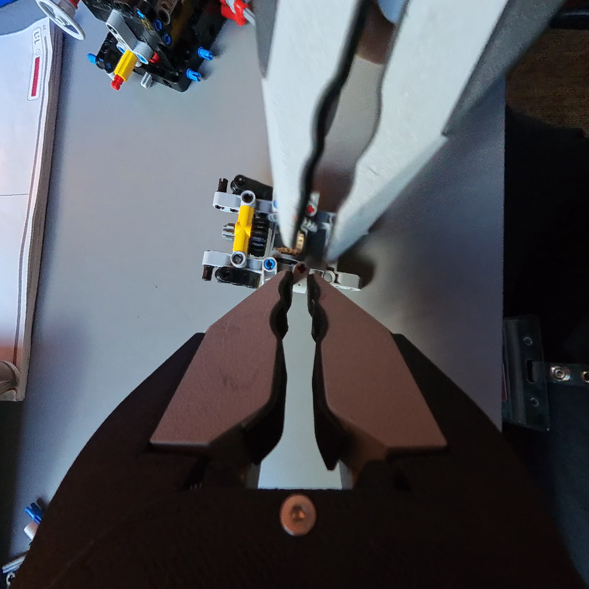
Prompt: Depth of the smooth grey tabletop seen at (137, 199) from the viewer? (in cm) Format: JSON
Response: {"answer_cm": 20.6}

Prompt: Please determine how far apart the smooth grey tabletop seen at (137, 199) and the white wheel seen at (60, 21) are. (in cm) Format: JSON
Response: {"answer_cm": 10.3}

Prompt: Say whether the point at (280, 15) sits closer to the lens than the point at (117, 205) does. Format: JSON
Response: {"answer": true}

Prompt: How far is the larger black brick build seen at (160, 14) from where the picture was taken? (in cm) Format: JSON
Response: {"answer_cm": 18.0}

